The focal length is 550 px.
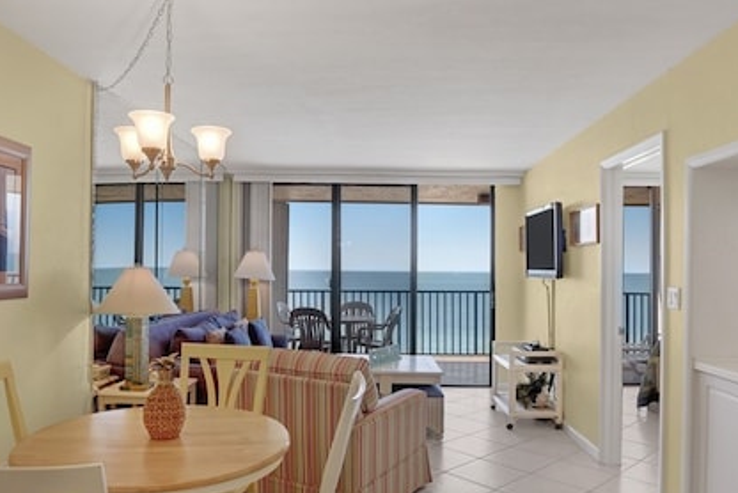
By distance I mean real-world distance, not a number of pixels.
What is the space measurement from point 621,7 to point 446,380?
5096mm

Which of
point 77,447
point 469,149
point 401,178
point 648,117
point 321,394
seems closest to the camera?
point 77,447

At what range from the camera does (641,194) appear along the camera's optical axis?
6896 millimetres

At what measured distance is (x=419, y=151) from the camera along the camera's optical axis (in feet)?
17.0

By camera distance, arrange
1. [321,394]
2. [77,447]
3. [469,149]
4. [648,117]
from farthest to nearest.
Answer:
[469,149], [648,117], [321,394], [77,447]

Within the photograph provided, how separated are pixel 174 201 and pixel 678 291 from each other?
12.7 feet

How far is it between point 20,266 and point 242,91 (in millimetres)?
1616

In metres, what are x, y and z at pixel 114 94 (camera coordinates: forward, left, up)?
(3.48, 1.60, 0.95)

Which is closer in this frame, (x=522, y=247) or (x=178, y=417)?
(x=178, y=417)

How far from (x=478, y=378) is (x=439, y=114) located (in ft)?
12.9

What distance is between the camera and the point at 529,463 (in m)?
3.85

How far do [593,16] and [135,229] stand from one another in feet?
10.4

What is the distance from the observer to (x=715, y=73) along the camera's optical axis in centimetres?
262

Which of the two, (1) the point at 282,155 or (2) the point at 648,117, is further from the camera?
(1) the point at 282,155

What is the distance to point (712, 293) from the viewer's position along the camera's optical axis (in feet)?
8.99

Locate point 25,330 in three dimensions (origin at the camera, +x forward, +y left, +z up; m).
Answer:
(2.72, 1.72, -0.42)

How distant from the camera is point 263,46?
2.76 metres

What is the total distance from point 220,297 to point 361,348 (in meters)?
1.72

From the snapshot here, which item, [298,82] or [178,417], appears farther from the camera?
[298,82]

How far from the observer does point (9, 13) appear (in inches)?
95.5

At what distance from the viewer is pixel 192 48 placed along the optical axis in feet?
9.19

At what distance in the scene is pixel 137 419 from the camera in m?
2.12

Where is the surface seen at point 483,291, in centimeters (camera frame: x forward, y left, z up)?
(743, -154, -62)
